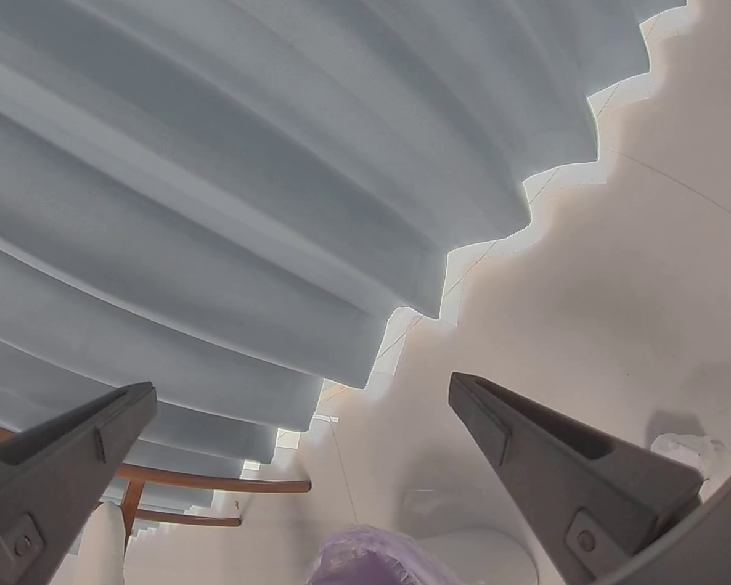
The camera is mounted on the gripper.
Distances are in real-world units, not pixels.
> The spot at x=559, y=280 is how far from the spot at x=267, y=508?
Approximately 872 mm
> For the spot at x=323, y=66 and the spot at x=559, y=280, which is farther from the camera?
The spot at x=559, y=280
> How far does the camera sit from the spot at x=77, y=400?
Approximately 489 mm
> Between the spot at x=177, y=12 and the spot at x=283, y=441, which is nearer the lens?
The spot at x=177, y=12
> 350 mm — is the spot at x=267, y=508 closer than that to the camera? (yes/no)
No
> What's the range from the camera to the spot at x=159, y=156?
Approximately 265 mm
